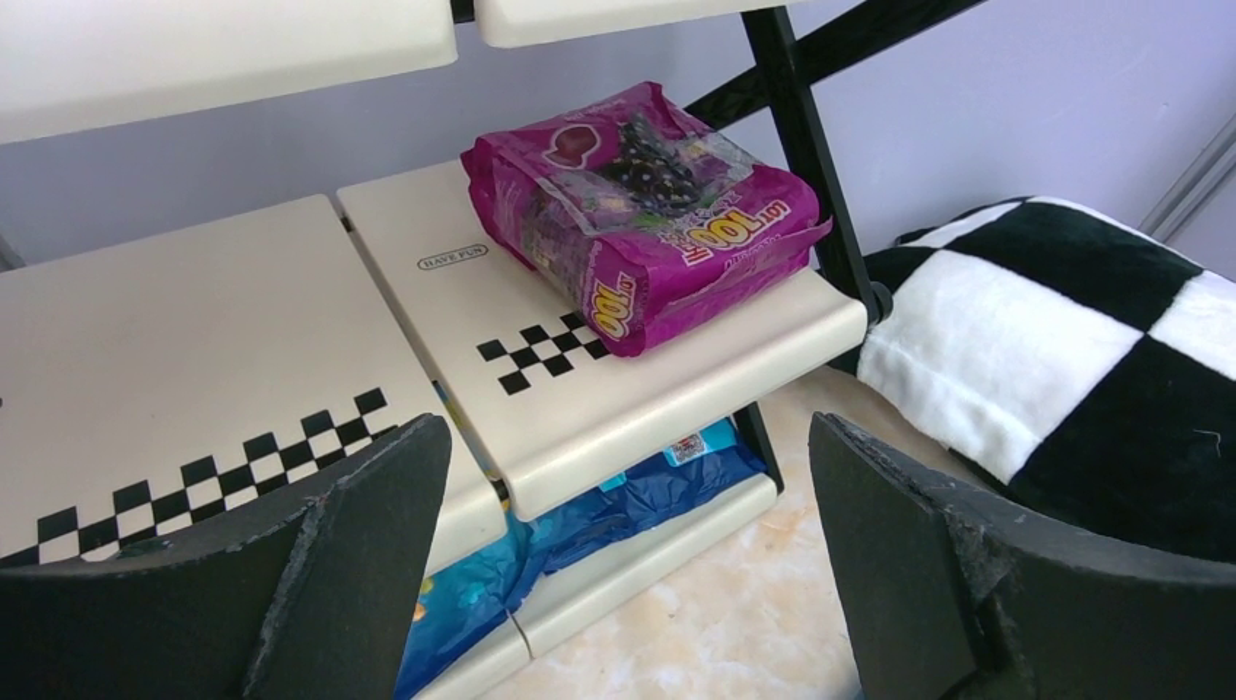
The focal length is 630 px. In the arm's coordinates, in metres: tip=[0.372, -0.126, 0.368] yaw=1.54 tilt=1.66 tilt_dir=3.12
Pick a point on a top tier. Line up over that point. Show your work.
Top tier: pixel (110, 61)
Spot straight below the gripper: (598, 631)
Gap right in the image ≈ -0.087 m
Gap up in the image ≈ 0.005 m
Image right, in the arm's axes = (cos(yaw), sin(yaw)) = (cos(1.54), sin(1.54)) = (0.031, 1.000)
Image up, in the arm's axes = (-sin(yaw), cos(yaw)) = (-1.000, 0.031)
Move = gap right × image right + gap up × image up = -0.087 × (0.031, 1.000) + 0.005 × (-1.000, 0.031) = (-0.008, -0.087) m
Target = tip + move = (0.372, -0.126) + (-0.008, -0.087) = (0.364, -0.213) m
Distance to move = √((-0.008)² + (-0.087)²) = 0.087 m
Lined up to begin with (within 0.02 m)? 0.087 ≥ 0.02, so no
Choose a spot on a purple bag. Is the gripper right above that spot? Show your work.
Purple bag: pixel (662, 226)
Spot straight below the gripper: (598, 631)
Gap right in the image ≈ 0.021 m
Gap up in the image ≈ 0.176 m
Image right, in the arm's axes = (cos(yaw), sin(yaw)) = (cos(1.54), sin(1.54)) = (0.031, 1.000)
Image up, in the arm's axes = (-sin(yaw), cos(yaw)) = (-1.000, 0.031)
Move = gap right × image right + gap up × image up = 0.021 × (0.031, 1.000) + 0.176 × (-1.000, 0.031) = (-0.175, 0.026) m
Target = tip + move = (0.372, -0.126) + (-0.175, 0.026) = (0.197, -0.100) m
Distance to move = √((-0.175)² + 0.026²) = 0.177 m
Lined up (within 0.02 m)? 0.177 ≥ 0.02, so no
